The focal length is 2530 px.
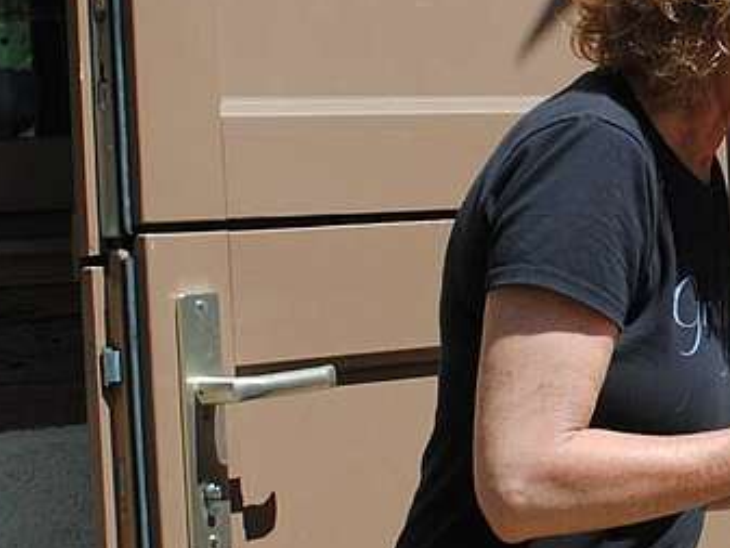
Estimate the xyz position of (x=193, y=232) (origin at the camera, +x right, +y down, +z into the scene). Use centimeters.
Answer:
(-19, -5, 300)

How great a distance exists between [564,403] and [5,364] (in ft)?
5.67

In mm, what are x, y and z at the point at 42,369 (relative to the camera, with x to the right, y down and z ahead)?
(-436, 133, 3657)

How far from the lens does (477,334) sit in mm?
2189

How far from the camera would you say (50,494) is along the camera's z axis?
366cm

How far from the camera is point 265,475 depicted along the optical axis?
3.01 metres

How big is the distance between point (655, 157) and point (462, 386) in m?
0.26

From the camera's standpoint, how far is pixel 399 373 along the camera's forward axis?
3197mm

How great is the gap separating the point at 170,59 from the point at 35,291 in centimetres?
73

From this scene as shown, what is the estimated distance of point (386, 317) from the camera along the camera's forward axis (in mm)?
3182

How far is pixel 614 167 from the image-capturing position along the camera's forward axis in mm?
2119

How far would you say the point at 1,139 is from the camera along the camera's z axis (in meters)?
3.68

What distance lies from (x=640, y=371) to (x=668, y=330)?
0.05 meters

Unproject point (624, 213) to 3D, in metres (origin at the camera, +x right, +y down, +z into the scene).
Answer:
(0.21, -0.05, 2.11)

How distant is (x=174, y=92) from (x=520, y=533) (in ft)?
3.56

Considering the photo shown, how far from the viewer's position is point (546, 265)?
2053mm

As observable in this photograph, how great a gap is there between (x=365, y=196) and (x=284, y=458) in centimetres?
36

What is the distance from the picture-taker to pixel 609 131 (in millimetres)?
2142
